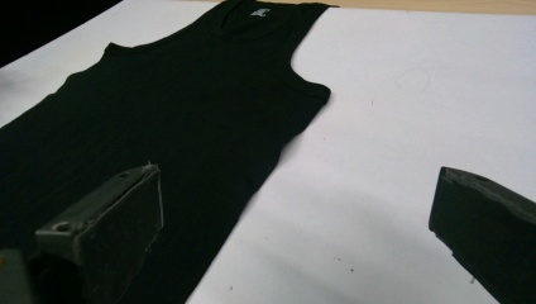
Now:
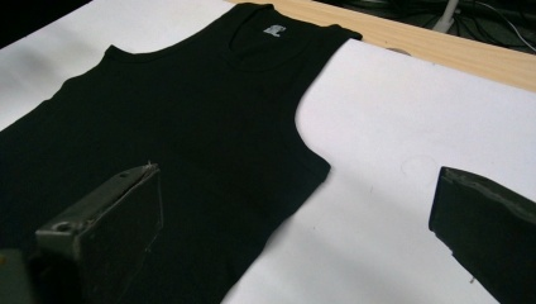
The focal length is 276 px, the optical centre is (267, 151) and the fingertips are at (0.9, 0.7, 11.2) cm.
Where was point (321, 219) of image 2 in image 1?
[329, 132]
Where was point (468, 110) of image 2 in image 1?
[447, 35]
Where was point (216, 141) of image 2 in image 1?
[219, 92]
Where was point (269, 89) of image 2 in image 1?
[263, 49]
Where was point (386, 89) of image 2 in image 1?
[369, 34]
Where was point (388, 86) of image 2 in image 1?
[371, 32]
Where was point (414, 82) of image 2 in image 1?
[393, 26]
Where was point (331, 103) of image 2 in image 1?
[322, 50]
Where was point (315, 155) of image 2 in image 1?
[314, 85]
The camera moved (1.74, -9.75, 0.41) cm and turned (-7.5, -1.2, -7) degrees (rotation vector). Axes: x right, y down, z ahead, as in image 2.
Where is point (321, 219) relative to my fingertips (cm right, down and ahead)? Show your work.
Same point in image 1: (329, 132)
Lens distortion: small
Without the rotation = (329, 132) rotated by (7.5, 1.2, 7) degrees = (340, 103)
Parallax in y = 103 - 219 = -116 px
Pixels from centre = 103 - 151 = -48 px
Depth = (focal length · move down - pixels from centre · move ahead) / parallax = (276 · (-9.75) - (-48) · 0.41) / (-116) = (-2691 - (-19.68)) / (-116) = -2671.32 / (-116) = 23.0 cm
Right of the camera = (x - centre x) · depth / focal length = (321 - 267) · 23.0 / 276 = 4.5 cm
Down from the camera = (y - centre y) · depth / focal length = (219 - 151) · 23.0 / 276 = 5.7 cm
Offset = (right, down, depth) - fingertips = (4.5, 5.7, 23.0) - (0.9, 0.7, 11.2) = (3.6, 5.0, 11.8) cm
Between the fingers? no
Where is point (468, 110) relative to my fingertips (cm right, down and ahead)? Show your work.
Same point in image 1: (447, 35)
Lens distortion: small
Without the rotation = (447, 35) rotated by (7.5, 1.2, 7) degrees = (483, 13)
Parallax in y = 13 - 110 = -97 px
Pixels from centre = 13 - 151 = -138 px
Depth = (focal length · move down - pixels from centre · move ahead) / parallax = (276 · (-9.75) - (-138) · 0.41) / (-97) = (-2691 - (-56.58)) / (-97) = -2634.42 / (-97) = 27.2 cm
Right of the camera ≈ 20.0 cm
Down from the camera ≈ -4.1 cm
Offset = (right, down, depth) - fingertips = (20.0, -4.1, 27.2) - (0.9, 0.7, 11.2) = (19.1, -4.8, 16.0) cm
Between the fingers? no
